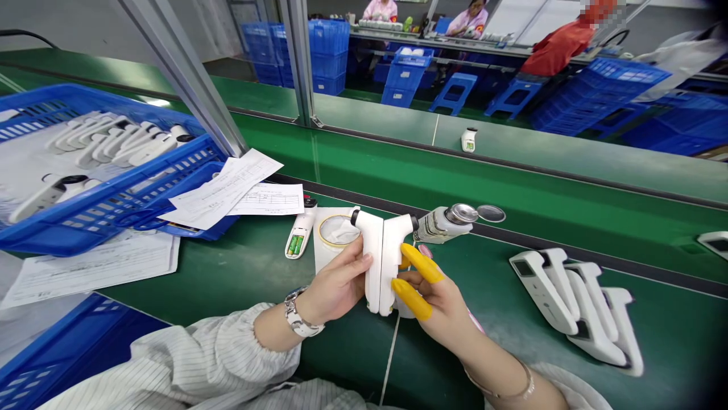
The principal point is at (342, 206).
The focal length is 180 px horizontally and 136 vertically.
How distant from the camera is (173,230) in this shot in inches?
11.25

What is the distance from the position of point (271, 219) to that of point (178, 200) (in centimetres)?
17.4

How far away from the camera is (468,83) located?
2.04 m

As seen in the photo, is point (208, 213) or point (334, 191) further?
point (334, 191)

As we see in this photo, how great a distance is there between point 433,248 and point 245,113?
78.7cm

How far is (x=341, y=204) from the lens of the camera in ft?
1.30

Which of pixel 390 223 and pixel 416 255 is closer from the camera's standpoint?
pixel 416 255

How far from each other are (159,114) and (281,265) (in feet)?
1.96

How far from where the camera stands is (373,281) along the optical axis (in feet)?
0.65

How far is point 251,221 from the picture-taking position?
36.2 centimetres

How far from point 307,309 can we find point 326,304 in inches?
0.91

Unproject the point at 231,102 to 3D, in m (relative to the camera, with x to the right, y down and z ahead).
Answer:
(-0.436, -0.545, 0.700)

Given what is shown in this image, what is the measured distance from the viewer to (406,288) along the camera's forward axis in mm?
181

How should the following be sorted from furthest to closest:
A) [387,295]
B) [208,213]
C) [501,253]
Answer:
[501,253], [208,213], [387,295]

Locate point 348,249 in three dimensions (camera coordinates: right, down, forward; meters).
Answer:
(0.009, 0.072, 0.225)

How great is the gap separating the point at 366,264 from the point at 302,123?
2.128ft

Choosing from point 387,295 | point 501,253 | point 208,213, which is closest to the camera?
point 387,295

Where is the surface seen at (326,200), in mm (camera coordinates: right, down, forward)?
(-35, -18, 407)

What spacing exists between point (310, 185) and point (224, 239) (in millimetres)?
234

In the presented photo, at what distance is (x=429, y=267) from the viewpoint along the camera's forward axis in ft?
0.63

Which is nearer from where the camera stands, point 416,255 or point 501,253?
point 416,255

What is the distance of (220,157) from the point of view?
16.85 inches

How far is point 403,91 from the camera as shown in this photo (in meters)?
2.21
